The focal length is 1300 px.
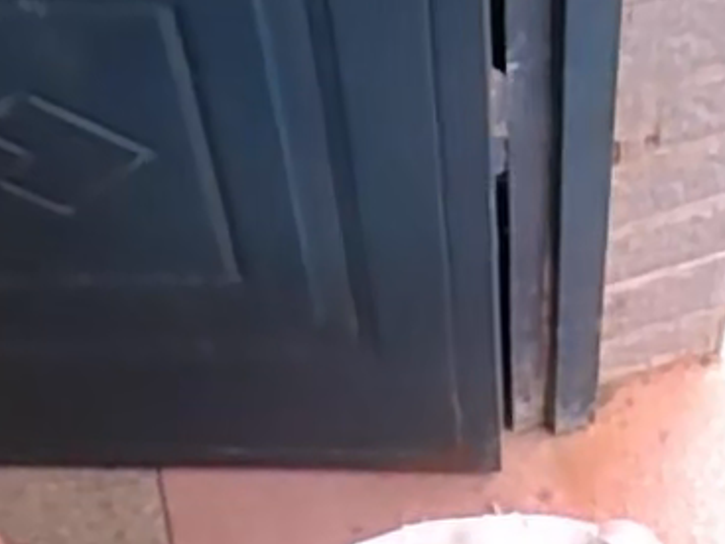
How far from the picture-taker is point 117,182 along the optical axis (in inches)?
33.37

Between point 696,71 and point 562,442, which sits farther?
point 562,442

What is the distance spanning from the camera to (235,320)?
0.934 metres

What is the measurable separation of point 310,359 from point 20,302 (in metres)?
0.202

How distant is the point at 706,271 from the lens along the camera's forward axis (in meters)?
1.040

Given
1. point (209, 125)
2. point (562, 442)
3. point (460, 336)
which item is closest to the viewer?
point (209, 125)

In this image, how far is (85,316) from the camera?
93.8cm

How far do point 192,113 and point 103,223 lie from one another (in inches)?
4.83

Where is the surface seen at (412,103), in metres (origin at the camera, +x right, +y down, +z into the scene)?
(0.031, -0.103, 0.807)

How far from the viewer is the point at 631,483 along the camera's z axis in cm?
104.1

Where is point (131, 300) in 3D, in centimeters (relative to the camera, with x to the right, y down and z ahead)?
(-15.8, 2.0, 92.6)

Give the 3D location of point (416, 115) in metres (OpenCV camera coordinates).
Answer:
(0.034, -0.097, 0.811)

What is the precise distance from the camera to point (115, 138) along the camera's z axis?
81.9cm

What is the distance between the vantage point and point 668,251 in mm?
1012

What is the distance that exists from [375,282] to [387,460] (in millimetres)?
211

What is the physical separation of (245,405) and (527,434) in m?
0.243

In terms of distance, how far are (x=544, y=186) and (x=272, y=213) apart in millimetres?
187

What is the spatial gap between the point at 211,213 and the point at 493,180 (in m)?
0.184

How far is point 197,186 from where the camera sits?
84.7 cm

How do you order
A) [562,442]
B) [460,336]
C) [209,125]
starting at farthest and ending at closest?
[562,442], [460,336], [209,125]

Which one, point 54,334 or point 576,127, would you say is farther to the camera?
point 54,334

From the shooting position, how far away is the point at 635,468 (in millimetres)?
1048
